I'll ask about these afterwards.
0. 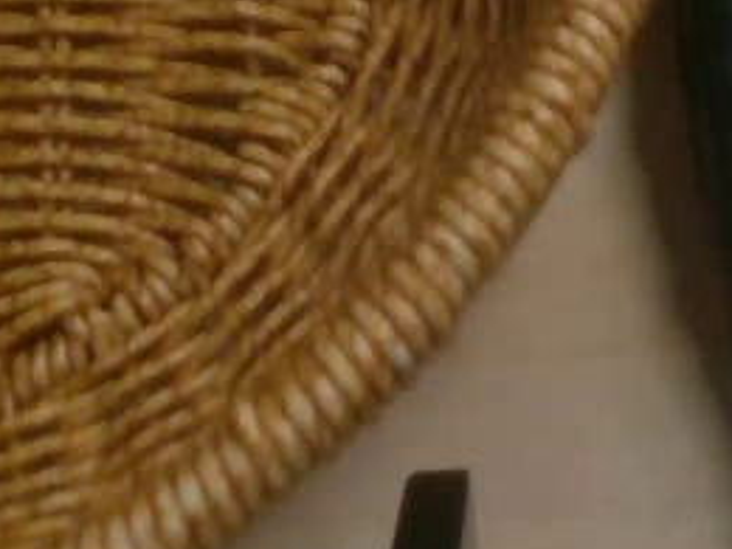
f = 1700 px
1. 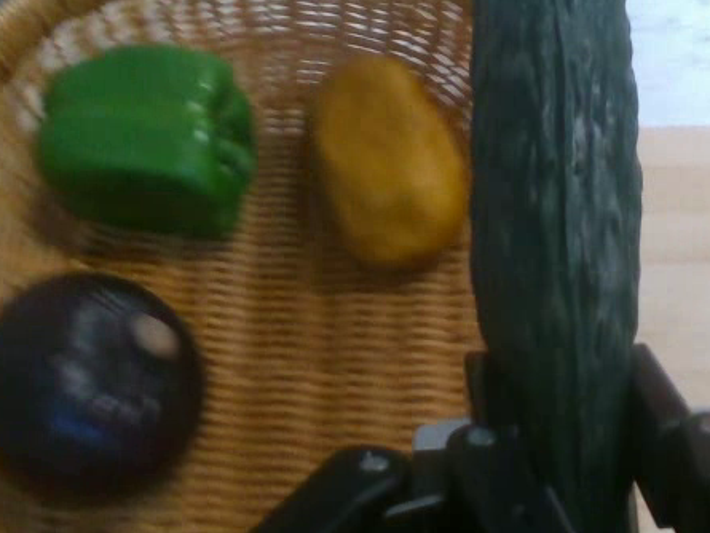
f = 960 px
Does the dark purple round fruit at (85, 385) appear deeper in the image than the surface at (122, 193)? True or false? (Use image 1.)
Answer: false
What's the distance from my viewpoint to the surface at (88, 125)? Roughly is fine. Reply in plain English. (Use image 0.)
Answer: It's about 248 mm away.
